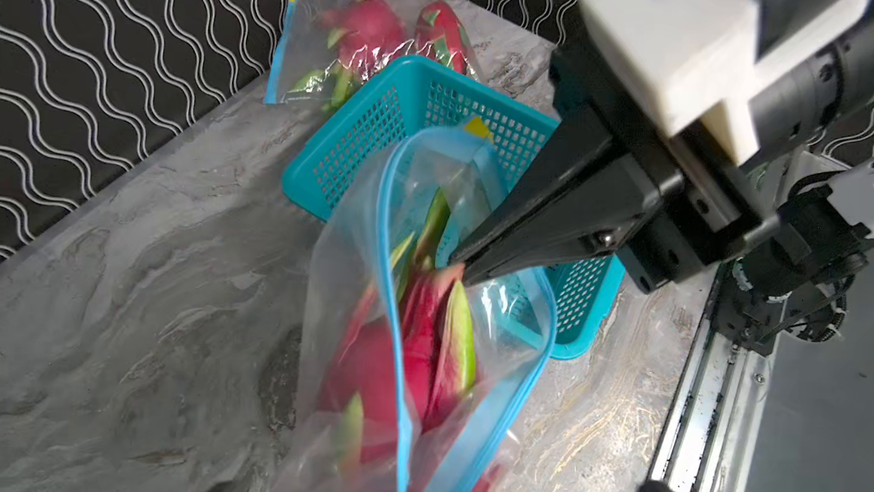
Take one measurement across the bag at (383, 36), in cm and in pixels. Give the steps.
Real size ≈ 27.1 cm
Opposite edges: (274, 60), (460, 21)
Apparent size = sqrt((460 - 274)^2 + (60 - 21)^2) = 190 px
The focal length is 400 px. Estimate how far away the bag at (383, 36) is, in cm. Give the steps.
Depth = focal length * real size / apparent size = 400 * 27.1 / 190 = 57.1 cm
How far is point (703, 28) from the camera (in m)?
0.076
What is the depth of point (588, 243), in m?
0.178
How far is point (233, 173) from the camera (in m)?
0.547
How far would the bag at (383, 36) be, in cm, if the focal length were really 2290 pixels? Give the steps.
Depth = focal length * real size / apparent size = 2290 * 27.1 / 190 = 326.6 cm
